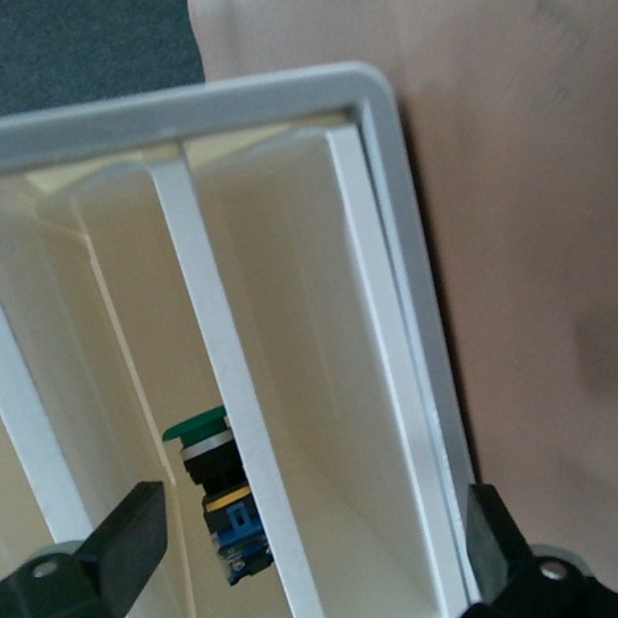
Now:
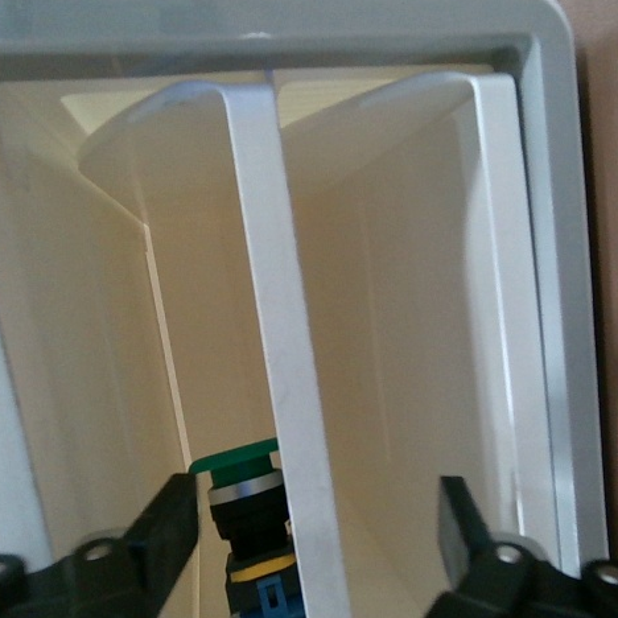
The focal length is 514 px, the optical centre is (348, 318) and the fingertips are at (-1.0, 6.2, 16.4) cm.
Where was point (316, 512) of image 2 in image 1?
[262, 461]
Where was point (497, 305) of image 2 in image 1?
[368, 295]
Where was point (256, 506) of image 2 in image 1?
[218, 456]
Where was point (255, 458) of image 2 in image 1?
[212, 421]
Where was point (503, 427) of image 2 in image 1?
[387, 378]
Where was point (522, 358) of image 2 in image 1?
[391, 329]
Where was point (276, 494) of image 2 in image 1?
[232, 445]
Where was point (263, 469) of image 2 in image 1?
[219, 428]
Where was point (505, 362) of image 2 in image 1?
[379, 333]
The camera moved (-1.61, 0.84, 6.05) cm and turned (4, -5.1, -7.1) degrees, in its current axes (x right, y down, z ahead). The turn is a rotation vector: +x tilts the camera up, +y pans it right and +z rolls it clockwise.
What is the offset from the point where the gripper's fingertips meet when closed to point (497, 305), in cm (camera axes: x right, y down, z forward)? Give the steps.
Match in image 1: (368, 295)
Lens distortion: small
Corrected for the turn = (368, 295) rotated by (-4, 5.1, 7.1) degrees = (414, 336)
Shift in x = 414 - 497 = -83 px
Pixels from centre = 414 - 348 = 66 px
Depth = (focal length * move right - pixels from centre * move ahead) / shift = (514 * (-1.61) - 66 * 6.05) / (-83) = (-827.54 - 399.3) / (-83) = -1226.84 / (-83) = 14.8 cm
Right of the camera = (x - centre x) * depth / focal length = (497 - 348) * 14.8 / 514 = 4.3 cm
Down from the camera = (y - centre y) * depth / focal length = (305 - 318) * 14.8 / 514 = -0.4 cm
From the fingertips = (right, down, depth) - fingertips = (4.3, -0.4, 14.8) - (-1.0, 6.2, 16.4) = (5.3, -6.6, -1.6) cm
Would the fingertips close on that exact spot? no
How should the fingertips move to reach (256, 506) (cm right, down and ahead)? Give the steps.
Match in image 1: (218, 456)
Lens distortion: small
Corrected for the turn = (218, 456) rotated by (-4, 5.1, 7.1) degrees = (245, 478)
Shift in y = 478 - 506 = -28 px
Pixels from centre = 478 - 318 = 160 px
Depth = (focal length * move down - pixels from centre * move ahead) / shift = (514 * 0.84 - 160 * 6.05) / (-28) = (431.76 - 968) / (-28) = -536.24 / (-28) = 19.2 cm
Right of the camera = (x - centre x) * depth / focal length = (256 - 348) * 19.2 / 514 = -3.4 cm
Down from the camera = (y - centre y) * depth / focal length = (506 - 318) * 19.2 / 514 = 7.0 cm
From the fingertips = (right, down, depth) - fingertips = (-3.4, 7.0, 19.2) - (-1.0, 6.2, 16.4) = (-2.4, 0.8, 2.8) cm
Would the fingertips close on that exact spot? no
